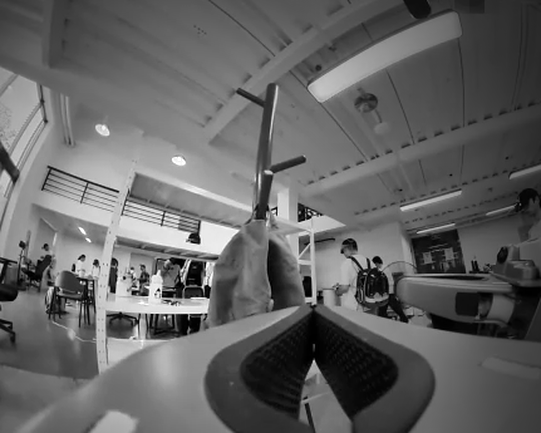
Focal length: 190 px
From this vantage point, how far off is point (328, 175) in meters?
The photo places point (328, 175) at a depth of 2.97 m.
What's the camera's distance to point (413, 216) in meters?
The photo places point (413, 216) at a depth of 3.67 m.
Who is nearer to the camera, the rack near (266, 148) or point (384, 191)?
From the camera's viewpoint, the closer of the rack near (266, 148) and point (384, 191) is the rack near (266, 148).
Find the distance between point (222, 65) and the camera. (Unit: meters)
The distance between the lens and point (222, 65) is 1.43 m.
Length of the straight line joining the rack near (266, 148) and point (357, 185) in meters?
Measured in 3D, the distance from the rack near (266, 148) to point (357, 185) is 3.07 m.
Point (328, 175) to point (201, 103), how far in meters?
The actual distance between point (328, 175) and point (201, 103) is close to 2.10 m.
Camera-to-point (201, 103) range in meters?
Point (201, 103) sits 1.84 m from the camera.
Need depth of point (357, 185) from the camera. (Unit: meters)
Along the camera's viewing axis, point (357, 185) is 3.05 m out.
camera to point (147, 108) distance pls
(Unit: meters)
In this image, the depth of point (147, 108) is roughly 1.88 m.
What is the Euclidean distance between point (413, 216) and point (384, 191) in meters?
Point (413, 216) and point (384, 191) sit about 1.37 m from each other.
